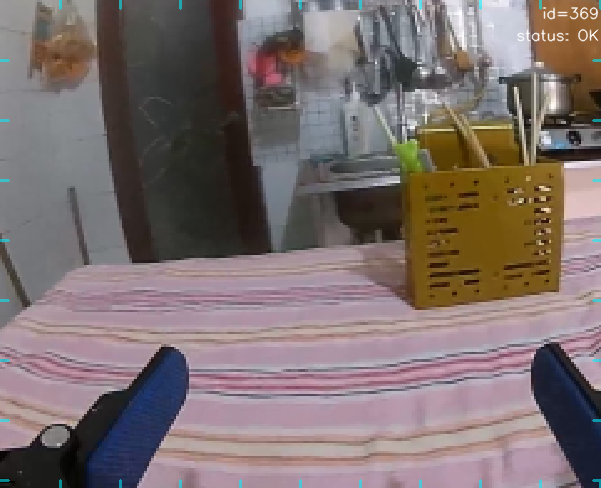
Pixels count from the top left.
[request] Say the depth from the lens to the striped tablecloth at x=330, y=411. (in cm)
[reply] 26 cm
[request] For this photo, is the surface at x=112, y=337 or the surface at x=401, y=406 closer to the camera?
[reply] The surface at x=401, y=406
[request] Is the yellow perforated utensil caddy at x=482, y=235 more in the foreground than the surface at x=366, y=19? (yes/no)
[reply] Yes
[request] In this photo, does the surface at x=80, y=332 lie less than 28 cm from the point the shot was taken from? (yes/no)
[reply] No
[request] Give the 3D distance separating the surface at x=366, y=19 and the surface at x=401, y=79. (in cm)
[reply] 28 cm
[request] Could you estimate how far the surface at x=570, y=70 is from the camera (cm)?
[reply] 145 cm
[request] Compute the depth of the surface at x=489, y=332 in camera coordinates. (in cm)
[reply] 32 cm
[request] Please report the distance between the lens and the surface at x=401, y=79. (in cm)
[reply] 140 cm
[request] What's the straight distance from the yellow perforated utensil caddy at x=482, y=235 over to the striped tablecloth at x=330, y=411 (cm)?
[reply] 21 cm
